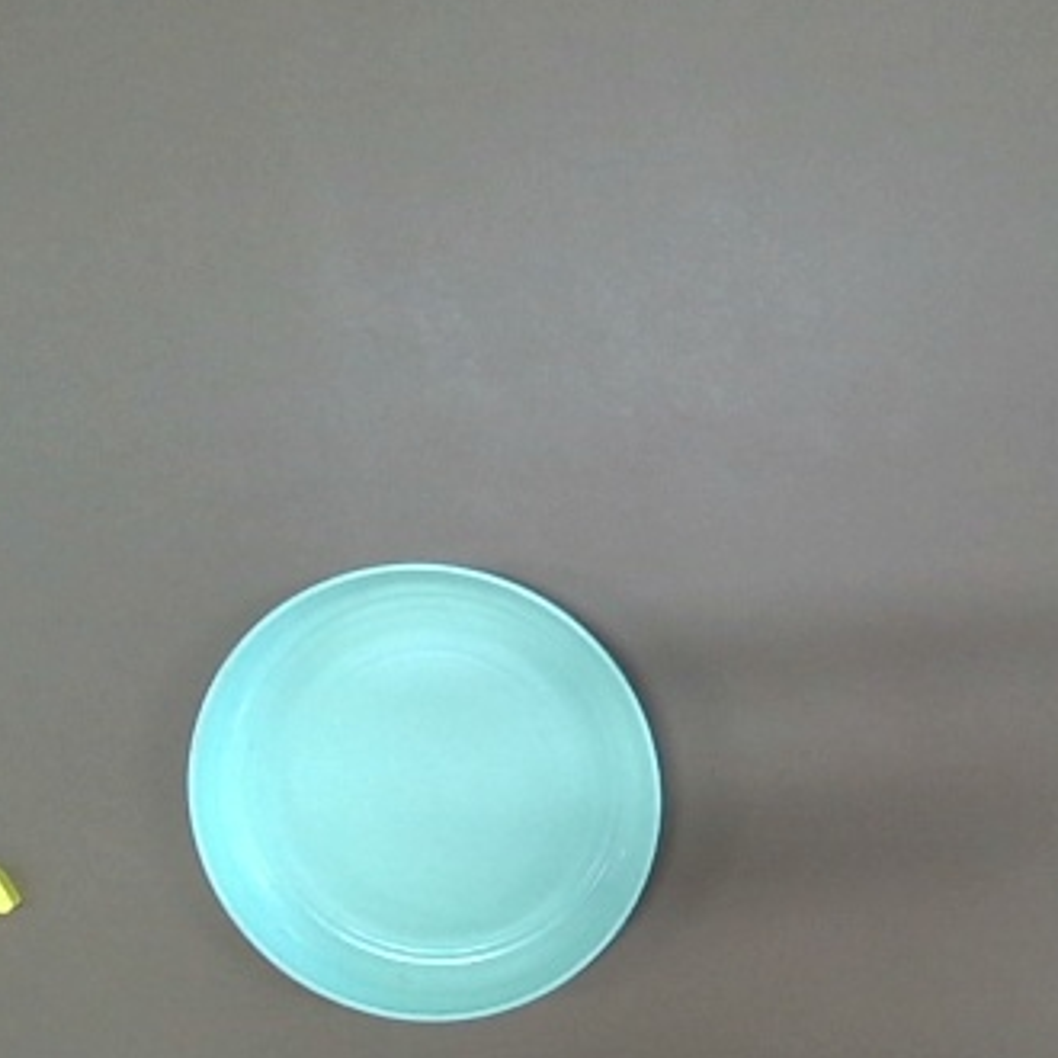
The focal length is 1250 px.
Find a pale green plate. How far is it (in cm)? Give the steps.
Position in the image: (424, 796)
Edges: (187, 793), (662, 793)
Size in pixels = 662 - 187 = 475 px
Physical size ≈ 20.0 cm
Distance = focal length · physical size / size in pixels = 1250 · 20.0 / 475 = 52.6 cm
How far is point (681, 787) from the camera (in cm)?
54.1
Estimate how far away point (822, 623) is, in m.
0.528
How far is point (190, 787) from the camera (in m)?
0.519
